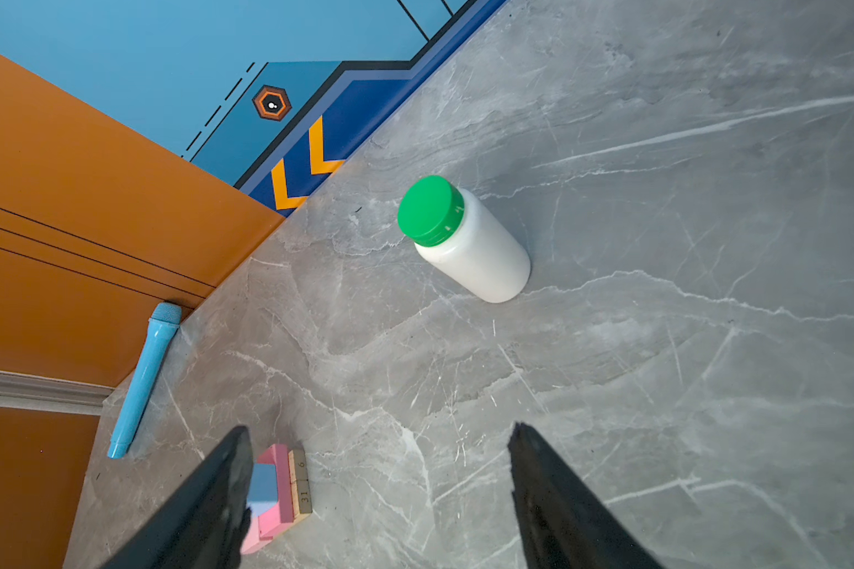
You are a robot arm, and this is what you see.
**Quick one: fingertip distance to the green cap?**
14.4 centimeters

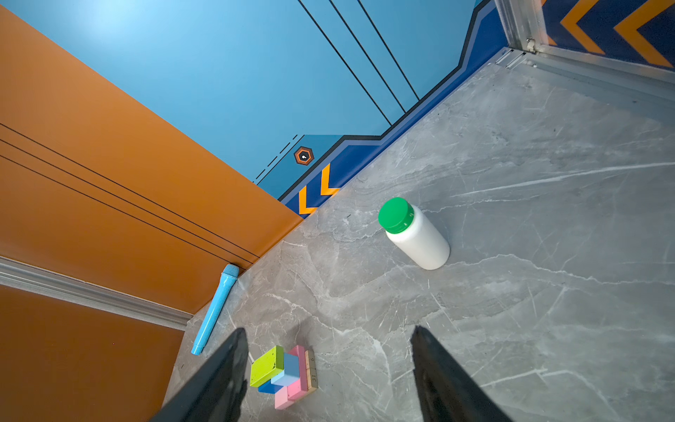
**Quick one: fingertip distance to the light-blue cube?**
31.0 centimeters

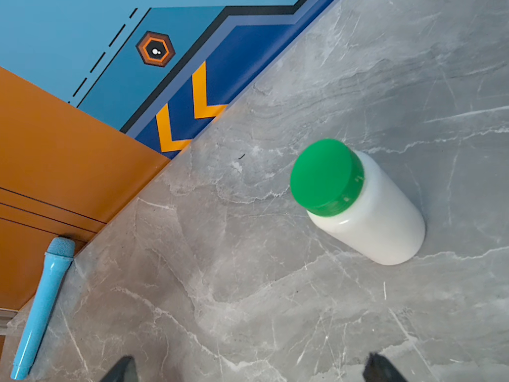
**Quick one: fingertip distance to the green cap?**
10.7 centimeters

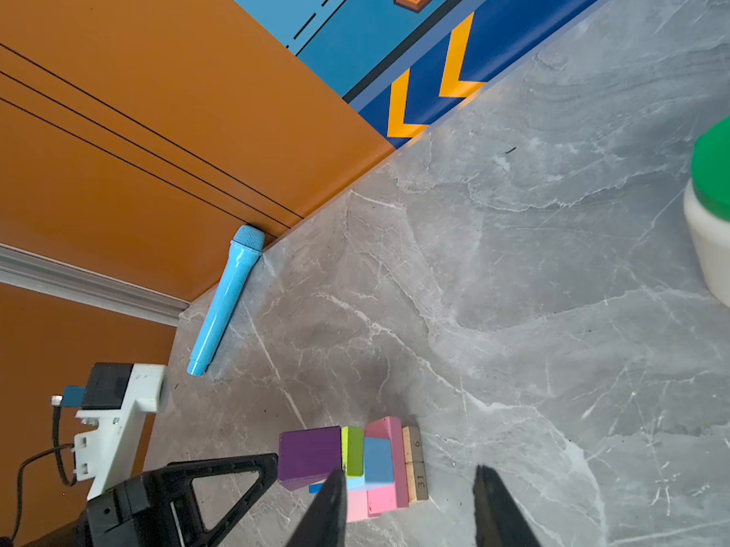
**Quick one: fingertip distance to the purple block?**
18.9 centimeters

